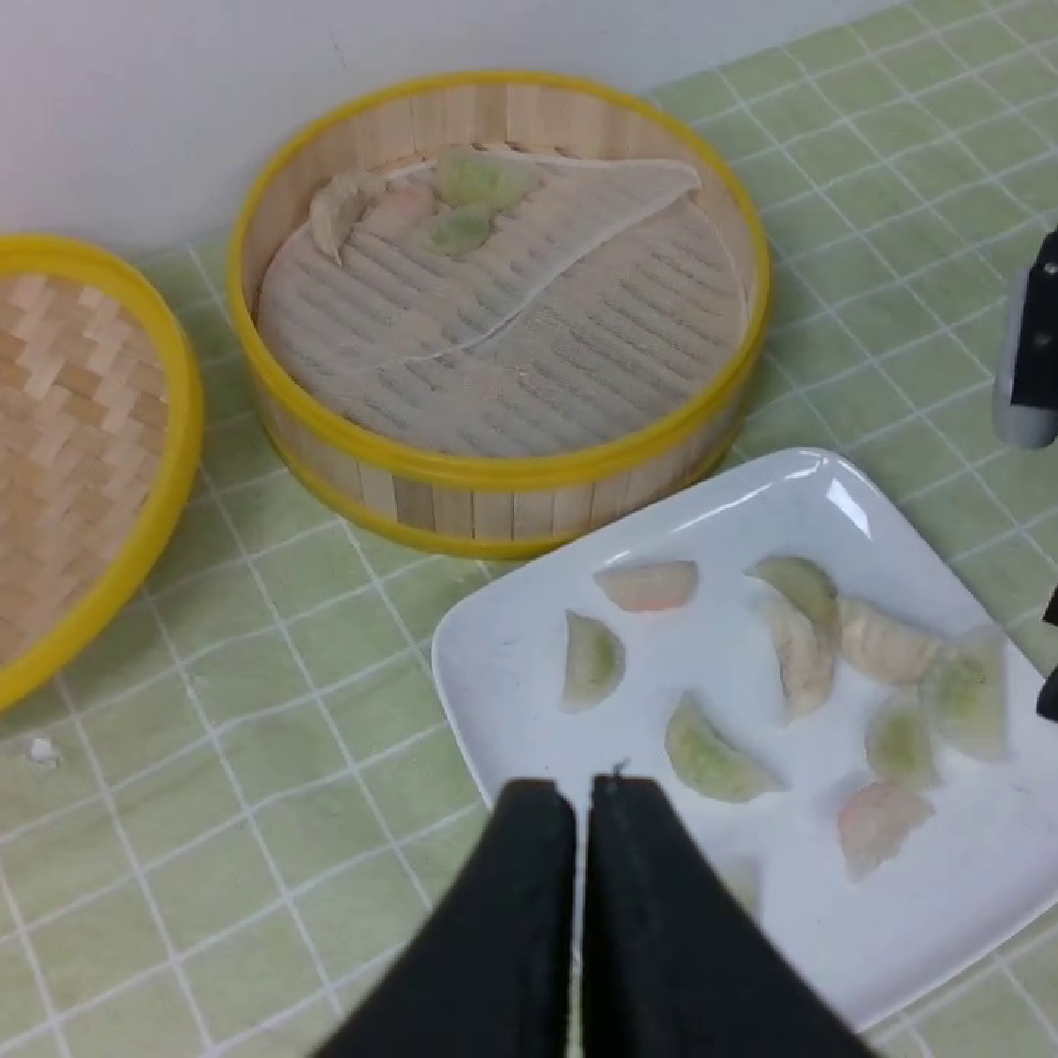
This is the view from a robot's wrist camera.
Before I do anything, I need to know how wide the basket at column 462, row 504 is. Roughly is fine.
252 mm
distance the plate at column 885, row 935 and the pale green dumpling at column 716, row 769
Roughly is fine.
92 mm
